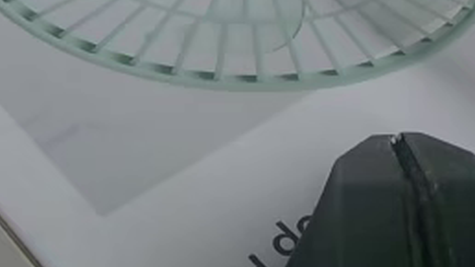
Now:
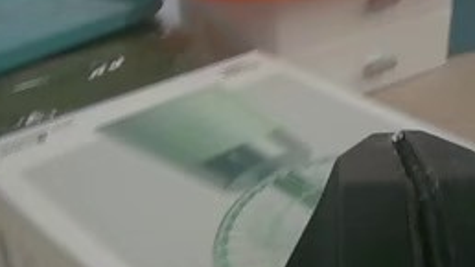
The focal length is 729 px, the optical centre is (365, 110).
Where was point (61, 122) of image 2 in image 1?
out of view
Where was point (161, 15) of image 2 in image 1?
out of view
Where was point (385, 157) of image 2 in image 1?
on the gripper
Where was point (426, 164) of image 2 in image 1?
on the gripper
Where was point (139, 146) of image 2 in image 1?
out of view
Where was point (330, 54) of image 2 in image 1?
out of view
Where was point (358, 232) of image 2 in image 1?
on the gripper
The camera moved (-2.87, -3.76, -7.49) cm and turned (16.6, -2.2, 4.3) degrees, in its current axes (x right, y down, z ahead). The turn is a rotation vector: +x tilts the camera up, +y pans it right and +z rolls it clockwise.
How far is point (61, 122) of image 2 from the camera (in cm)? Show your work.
Same point in image 1: out of view, so can't triangulate
Depth: about 30.3 cm
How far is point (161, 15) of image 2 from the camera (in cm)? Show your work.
Same point in image 1: out of view, so can't triangulate
Depth: about 47.2 cm
